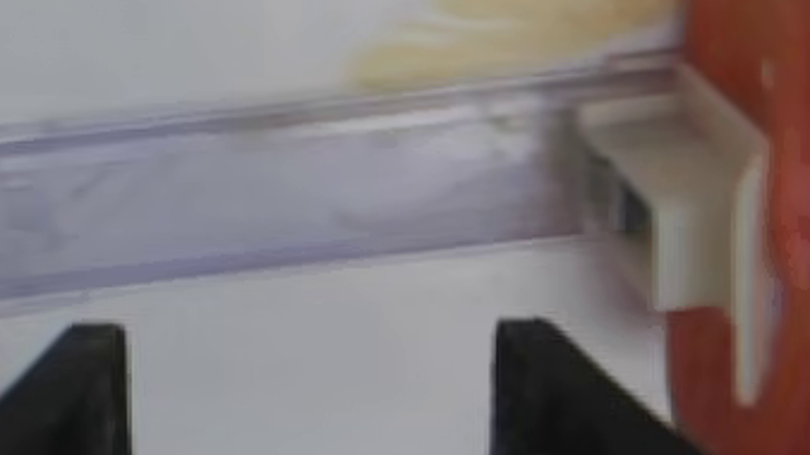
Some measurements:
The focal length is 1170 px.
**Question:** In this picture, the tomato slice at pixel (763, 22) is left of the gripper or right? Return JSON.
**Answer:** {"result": "right"}

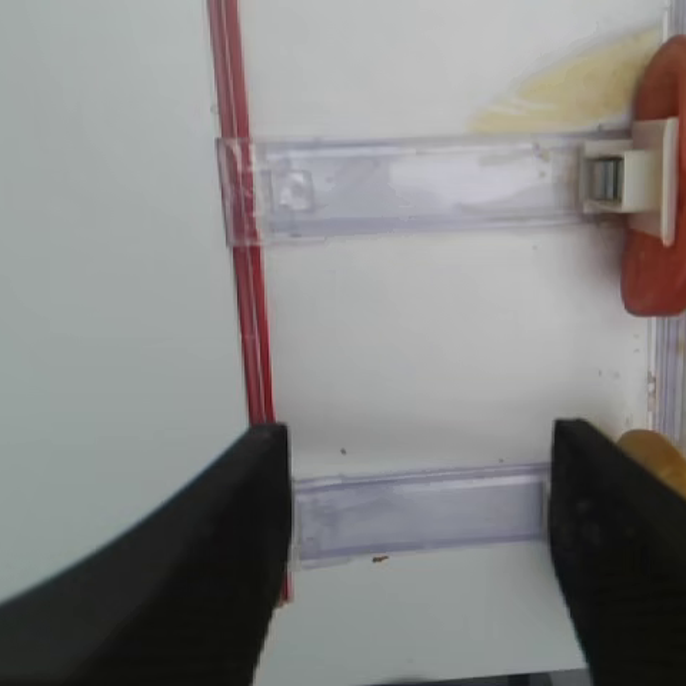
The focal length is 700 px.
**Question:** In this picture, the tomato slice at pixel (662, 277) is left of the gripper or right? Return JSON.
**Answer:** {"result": "right"}

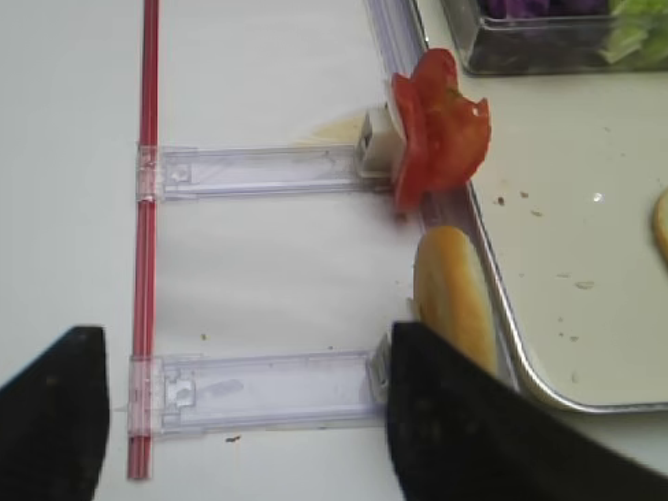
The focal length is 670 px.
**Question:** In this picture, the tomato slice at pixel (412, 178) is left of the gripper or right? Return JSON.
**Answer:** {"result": "right"}

